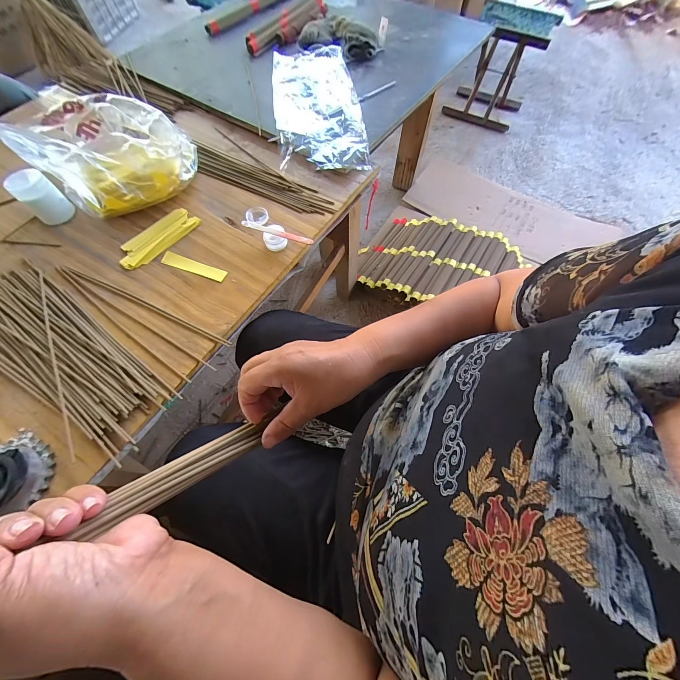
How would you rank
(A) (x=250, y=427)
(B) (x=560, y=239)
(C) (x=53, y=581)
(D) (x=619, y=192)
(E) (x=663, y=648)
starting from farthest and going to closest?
1. (D) (x=619, y=192)
2. (B) (x=560, y=239)
3. (A) (x=250, y=427)
4. (C) (x=53, y=581)
5. (E) (x=663, y=648)

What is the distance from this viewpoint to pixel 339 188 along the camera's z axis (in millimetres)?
543

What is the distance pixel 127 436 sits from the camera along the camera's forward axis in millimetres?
352

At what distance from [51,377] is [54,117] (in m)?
0.473

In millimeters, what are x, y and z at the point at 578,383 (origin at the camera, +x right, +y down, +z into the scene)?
(114, 21, 139)

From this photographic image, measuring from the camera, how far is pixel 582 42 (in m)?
1.599

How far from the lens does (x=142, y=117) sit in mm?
495

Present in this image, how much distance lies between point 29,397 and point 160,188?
0.364 m

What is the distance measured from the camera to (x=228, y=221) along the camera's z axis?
51.1 centimetres

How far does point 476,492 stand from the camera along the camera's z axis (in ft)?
0.521

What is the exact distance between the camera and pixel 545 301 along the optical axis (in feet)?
0.748

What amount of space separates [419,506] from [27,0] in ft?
8.451

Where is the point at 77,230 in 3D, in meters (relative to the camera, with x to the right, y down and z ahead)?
(-0.456, -0.191, 0.507)

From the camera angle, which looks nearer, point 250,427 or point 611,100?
point 250,427

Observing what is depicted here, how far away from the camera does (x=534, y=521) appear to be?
0.130m

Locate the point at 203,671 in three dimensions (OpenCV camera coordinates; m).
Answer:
(-0.071, 0.174, 0.153)

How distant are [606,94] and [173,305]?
2.089 metres

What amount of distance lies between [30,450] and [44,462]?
2.3 cm

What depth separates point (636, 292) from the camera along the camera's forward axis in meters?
0.158

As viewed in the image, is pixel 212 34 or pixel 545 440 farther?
pixel 212 34

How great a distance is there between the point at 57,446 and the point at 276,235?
1.298ft

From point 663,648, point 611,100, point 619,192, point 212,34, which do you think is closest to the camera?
point 663,648

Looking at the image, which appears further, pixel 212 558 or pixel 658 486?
pixel 212 558
